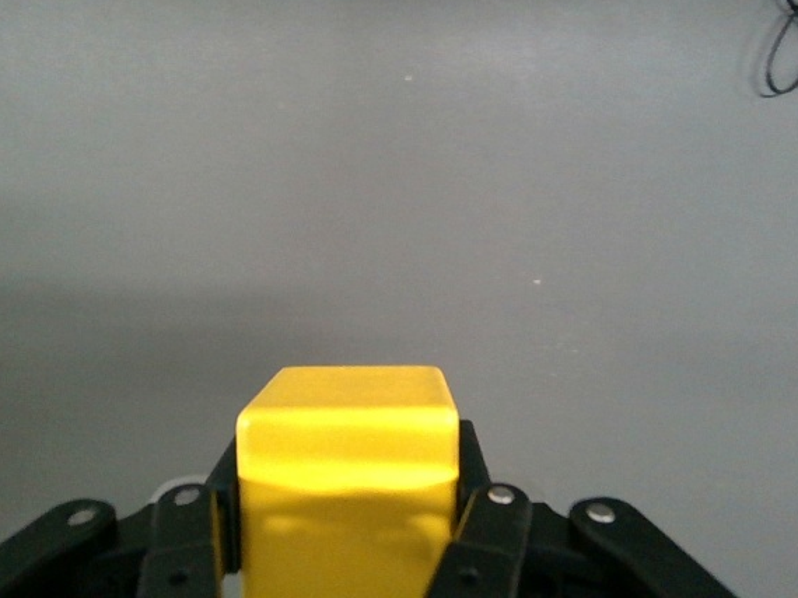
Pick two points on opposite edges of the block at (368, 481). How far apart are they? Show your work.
Actual span ≈ 5.0 cm
Edges: (238, 481), (458, 481)
Apparent span = 458 - 238 = 220 px
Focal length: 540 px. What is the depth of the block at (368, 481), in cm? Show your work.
Distance from the camera = focal length × actual span / apparent span = 540 × 5.0 / 220 = 12.3 cm
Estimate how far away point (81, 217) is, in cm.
54.0
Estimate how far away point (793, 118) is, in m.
0.502
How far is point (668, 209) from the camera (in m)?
0.524
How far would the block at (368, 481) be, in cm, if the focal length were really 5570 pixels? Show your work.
Distance from the camera = focal length × actual span / apparent span = 5570 × 5.0 / 220 = 126.6 cm
